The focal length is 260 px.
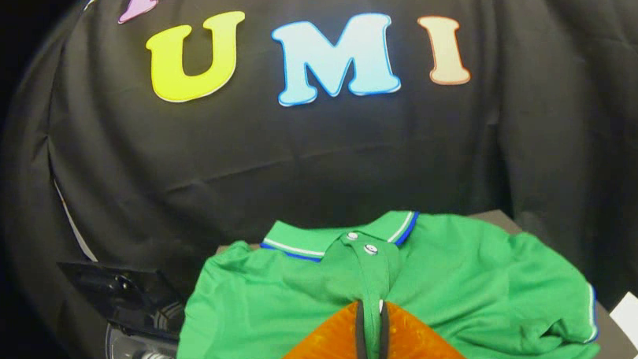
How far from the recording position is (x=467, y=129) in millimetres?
782

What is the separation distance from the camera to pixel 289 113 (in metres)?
0.738

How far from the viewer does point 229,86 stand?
69.4 cm

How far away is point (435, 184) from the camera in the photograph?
835 mm

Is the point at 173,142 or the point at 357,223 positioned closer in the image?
the point at 173,142

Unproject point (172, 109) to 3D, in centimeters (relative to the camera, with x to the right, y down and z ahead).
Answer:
(-46.4, -24.8, 67.2)

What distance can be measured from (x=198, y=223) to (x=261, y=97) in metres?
0.484

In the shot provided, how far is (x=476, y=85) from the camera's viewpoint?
0.732 metres

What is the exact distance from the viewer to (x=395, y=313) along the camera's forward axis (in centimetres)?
11.5

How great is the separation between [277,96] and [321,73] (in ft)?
0.483

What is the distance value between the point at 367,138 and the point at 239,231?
53.3 cm

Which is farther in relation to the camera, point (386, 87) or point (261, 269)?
point (386, 87)

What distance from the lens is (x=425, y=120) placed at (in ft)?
2.473

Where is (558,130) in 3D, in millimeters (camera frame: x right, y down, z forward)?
(782, -220, 577)

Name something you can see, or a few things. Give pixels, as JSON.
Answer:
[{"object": "washing machine", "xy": [139, 352]}]

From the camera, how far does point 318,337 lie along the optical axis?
9.5cm

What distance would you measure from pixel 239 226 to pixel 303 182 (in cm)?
26.7
